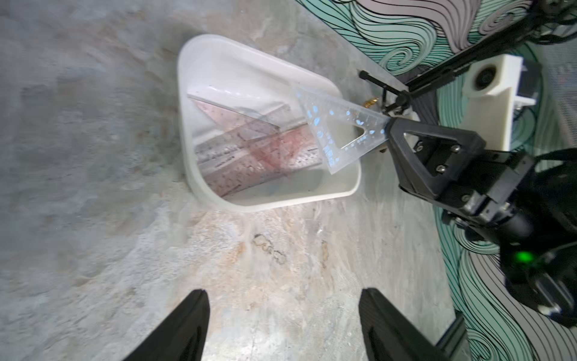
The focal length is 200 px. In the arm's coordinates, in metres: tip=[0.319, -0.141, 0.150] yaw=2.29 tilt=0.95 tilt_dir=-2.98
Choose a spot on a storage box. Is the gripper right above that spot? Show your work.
Storage box: at (187, 147)
Going straight down, the gripper lands at: (201, 272)
Offset right in the image ≈ -0.038 m
Offset up in the image ≈ 0.093 m
Image right, in the arm's axes = (cos(yaw), sin(yaw)) = (cos(2.29), sin(2.29)) = (-0.659, 0.752)
Image up, in the arm's axes = (-sin(yaw), cos(yaw)) = (-0.752, -0.659)
Move = offset right · image right + offset up · image up = -0.038 · (-0.659, 0.752) + 0.093 · (-0.752, -0.659) = (-0.045, -0.090) m
New position = tip + move = (0.319, -0.141) + (-0.045, -0.090) = (0.274, -0.231) m
Distance to move = √((-0.045)² + (-0.090)²) = 0.101 m
Lined up (within 0.02 m)? 0.101 ≥ 0.02, so no
